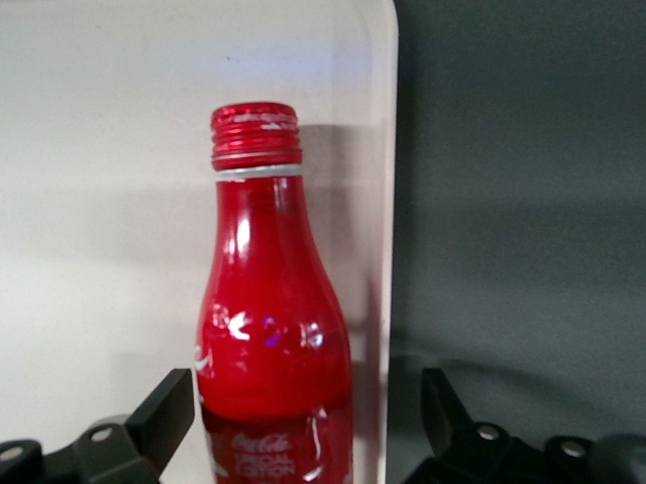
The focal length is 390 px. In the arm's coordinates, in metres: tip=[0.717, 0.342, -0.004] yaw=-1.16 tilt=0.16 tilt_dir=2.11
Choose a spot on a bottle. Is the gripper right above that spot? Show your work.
Bottle: at (271, 333)
Going straight down, the gripper lands at: (303, 375)
Gap right in the image ≈ -0.001 m
Gap up in the image ≈ 0.032 m
Image right, in the arm's axes = (cos(yaw), sin(yaw)) = (cos(-1.16), sin(-1.16)) = (0.399, -0.917)
Image up, in the arm's axes = (-sin(yaw), cos(yaw)) = (0.917, 0.399)
Move = gap right × image right + gap up × image up = -0.001 × (0.399, -0.917) + 0.032 × (0.917, 0.399) = (0.029, 0.014) m
Goal = tip + move = (0.717, 0.342) + (0.029, 0.014) = (0.746, 0.356) m
Length of the move = √(0.029² + 0.014²) = 0.032 m
Lined up (within 0.02 m)? 0.032 ≥ 0.02, so no
